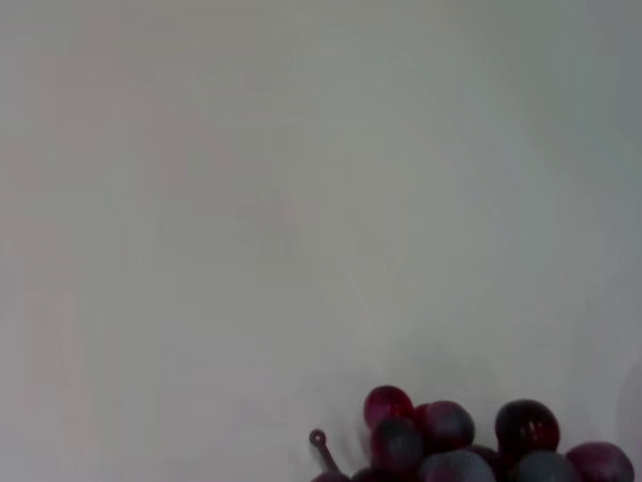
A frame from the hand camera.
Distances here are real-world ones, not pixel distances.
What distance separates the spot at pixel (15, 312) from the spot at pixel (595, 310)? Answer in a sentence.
The distance is about 257 mm.
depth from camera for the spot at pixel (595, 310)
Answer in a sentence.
It's about 278 mm away.
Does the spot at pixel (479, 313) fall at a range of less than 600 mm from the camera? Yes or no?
Yes.
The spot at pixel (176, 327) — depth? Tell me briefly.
Roughly 280 mm from the viewpoint.
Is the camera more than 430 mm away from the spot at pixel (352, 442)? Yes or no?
No.
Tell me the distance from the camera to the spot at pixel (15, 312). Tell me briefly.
285 mm or so.
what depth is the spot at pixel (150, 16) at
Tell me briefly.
About 375 mm from the camera.
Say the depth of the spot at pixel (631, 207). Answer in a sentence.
I'd estimate 302 mm.
